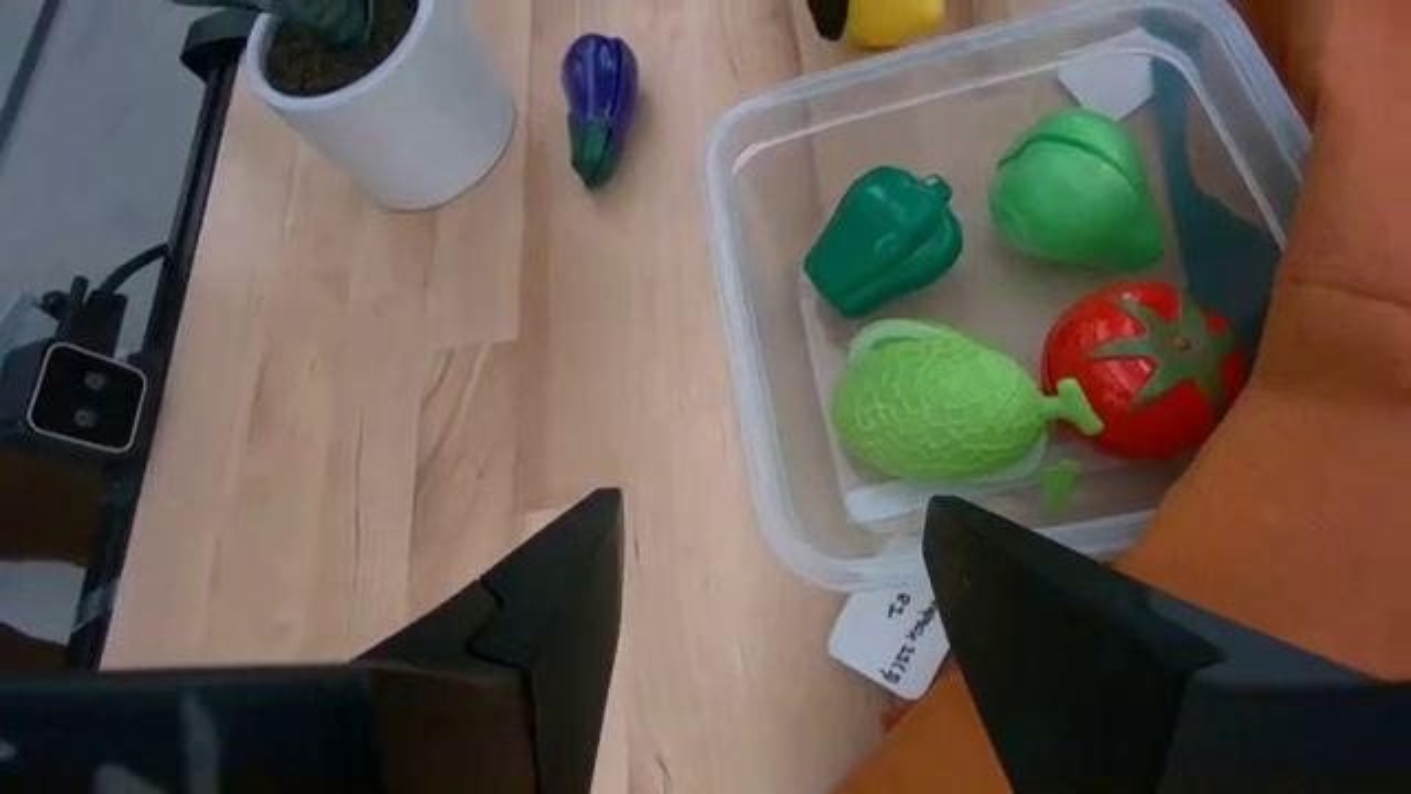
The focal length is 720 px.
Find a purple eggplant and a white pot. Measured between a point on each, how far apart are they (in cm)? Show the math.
Purple eggplant: at (598, 91), depth ≈ 32.2 cm
White pot: at (380, 95), depth ≈ 29.7 cm
Offset across the image ≈ 8.9 cm
Depth offset = 32.2 - 29.7 = 2.5 cm
Straight-line distance = √(offset across the image² + depth offset²) = √(8.9² + 2.5²) = 9.2 cm
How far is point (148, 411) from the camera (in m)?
0.348
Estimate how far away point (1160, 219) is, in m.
0.264
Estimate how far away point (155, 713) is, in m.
0.035
